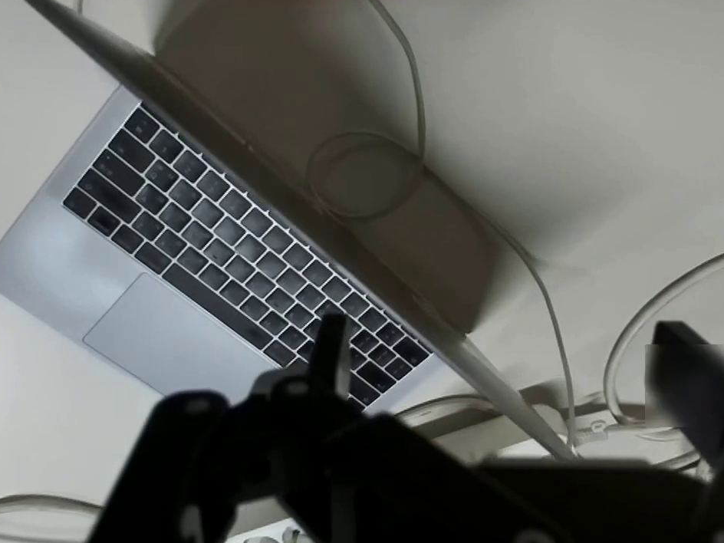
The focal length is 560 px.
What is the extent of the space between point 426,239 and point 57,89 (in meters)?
0.268

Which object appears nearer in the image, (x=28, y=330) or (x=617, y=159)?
(x=617, y=159)

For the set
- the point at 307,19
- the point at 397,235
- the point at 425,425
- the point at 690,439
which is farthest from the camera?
the point at 425,425

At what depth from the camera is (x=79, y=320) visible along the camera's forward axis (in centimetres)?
45.2

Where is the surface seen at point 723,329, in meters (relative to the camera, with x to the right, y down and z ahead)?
(0.303, 0.049, 0.453)

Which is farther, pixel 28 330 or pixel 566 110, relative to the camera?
pixel 28 330

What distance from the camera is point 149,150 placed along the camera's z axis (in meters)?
0.390

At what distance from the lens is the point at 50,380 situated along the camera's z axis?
48.4cm

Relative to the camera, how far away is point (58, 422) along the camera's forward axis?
19.84 inches

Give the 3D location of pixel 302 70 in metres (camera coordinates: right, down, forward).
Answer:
(-0.038, -0.132, 0.372)

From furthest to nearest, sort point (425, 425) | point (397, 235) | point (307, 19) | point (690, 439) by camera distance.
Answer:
point (425, 425)
point (397, 235)
point (307, 19)
point (690, 439)

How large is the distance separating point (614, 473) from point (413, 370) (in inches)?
15.03

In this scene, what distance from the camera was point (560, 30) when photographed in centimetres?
35.7

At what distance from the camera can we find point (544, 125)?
38.4 cm

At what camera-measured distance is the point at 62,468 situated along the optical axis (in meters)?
0.527

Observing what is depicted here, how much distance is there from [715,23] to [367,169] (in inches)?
9.69

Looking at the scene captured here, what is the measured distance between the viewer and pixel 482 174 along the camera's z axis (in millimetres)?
400

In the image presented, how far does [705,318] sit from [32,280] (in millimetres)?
530

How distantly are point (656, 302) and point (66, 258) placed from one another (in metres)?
0.454

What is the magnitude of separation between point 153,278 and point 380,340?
7.09 inches

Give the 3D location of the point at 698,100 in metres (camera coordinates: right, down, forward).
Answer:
(0.231, -0.118, 0.374)

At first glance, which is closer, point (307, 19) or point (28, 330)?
point (307, 19)

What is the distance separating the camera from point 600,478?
0.090m
